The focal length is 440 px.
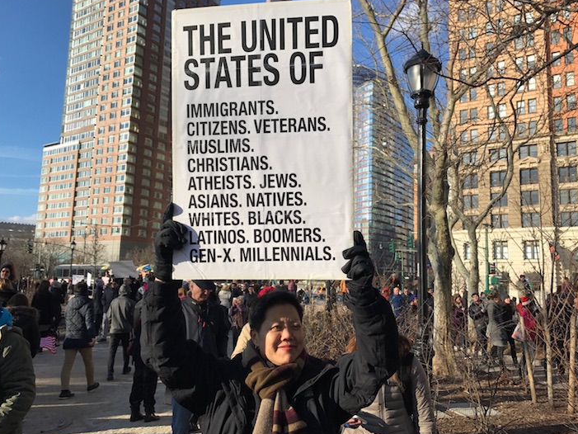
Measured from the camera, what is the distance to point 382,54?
10.2m

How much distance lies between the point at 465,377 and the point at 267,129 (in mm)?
4601

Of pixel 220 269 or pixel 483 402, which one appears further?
pixel 483 402

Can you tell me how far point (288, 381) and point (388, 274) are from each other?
29.0ft

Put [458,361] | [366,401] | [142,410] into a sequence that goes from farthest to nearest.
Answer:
[142,410]
[458,361]
[366,401]

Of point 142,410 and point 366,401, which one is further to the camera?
point 142,410

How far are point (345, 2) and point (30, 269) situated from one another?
7131 cm

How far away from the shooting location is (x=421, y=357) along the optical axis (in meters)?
5.95

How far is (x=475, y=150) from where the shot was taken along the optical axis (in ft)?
38.7

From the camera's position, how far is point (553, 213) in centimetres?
838

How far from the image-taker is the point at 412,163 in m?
15.4

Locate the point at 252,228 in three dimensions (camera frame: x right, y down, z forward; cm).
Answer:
(-19, 6, 230)

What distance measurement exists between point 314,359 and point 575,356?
5521 mm

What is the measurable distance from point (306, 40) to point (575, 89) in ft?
25.8

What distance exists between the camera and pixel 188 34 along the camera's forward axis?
2434mm

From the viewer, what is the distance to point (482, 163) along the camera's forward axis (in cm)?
1249

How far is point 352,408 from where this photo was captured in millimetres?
1860

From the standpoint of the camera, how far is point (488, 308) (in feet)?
36.9

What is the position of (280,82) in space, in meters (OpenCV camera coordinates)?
(-0.04, -0.72, 2.36)

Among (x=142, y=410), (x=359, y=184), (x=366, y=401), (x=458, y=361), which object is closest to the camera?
(x=366, y=401)

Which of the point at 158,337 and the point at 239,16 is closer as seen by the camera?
the point at 158,337

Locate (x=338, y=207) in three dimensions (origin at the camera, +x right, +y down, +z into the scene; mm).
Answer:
(249, -48, 2194)

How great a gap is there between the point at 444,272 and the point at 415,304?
104 centimetres
